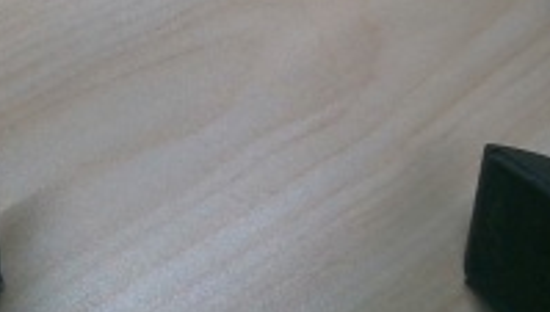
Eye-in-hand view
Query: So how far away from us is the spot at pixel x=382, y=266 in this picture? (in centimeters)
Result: The spot at pixel x=382, y=266 is at a depth of 12 centimeters.
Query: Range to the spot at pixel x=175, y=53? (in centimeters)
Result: From the viewpoint of this photo, the spot at pixel x=175, y=53 is 13 centimeters away.
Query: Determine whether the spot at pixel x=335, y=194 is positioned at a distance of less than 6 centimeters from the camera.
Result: no
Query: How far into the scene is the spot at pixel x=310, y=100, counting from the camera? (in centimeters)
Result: From the lens, the spot at pixel x=310, y=100 is about 13 centimeters away.
